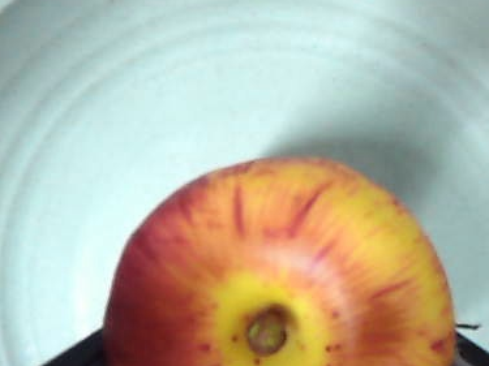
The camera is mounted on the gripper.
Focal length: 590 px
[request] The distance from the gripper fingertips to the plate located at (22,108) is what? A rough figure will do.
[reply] 91 millimetres
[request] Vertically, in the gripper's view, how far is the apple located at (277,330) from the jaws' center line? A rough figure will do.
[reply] up: 19 millimetres
